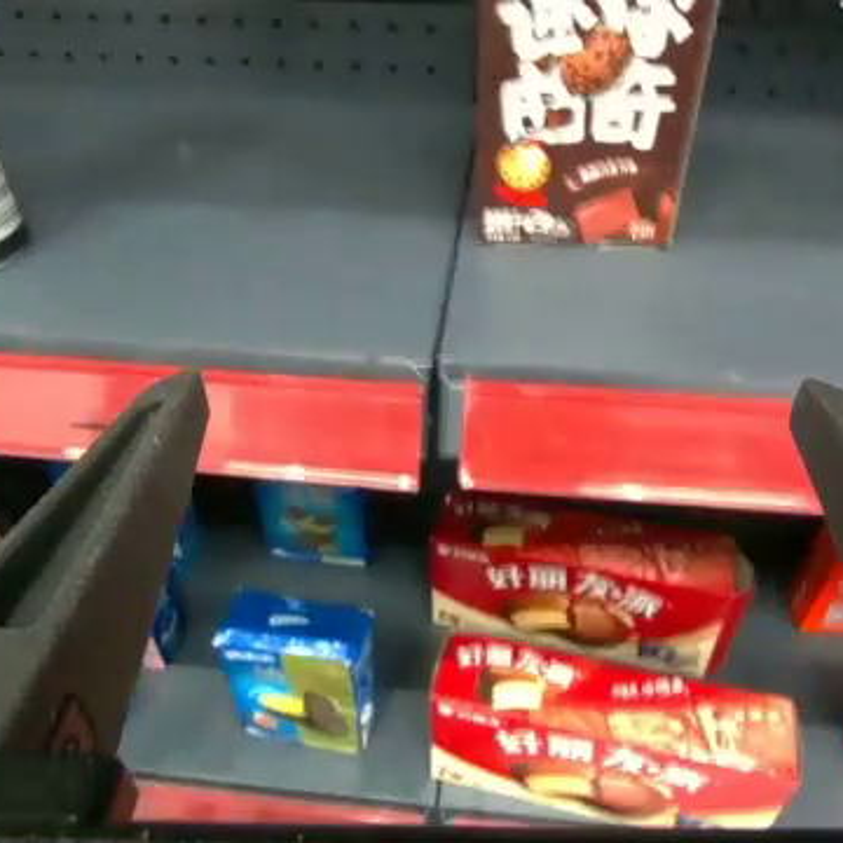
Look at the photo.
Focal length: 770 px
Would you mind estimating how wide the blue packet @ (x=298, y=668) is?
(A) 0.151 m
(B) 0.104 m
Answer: (B)
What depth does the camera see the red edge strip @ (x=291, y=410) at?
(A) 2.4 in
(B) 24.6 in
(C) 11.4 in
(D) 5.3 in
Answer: (C)
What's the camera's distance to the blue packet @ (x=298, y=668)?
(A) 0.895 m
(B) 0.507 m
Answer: (B)
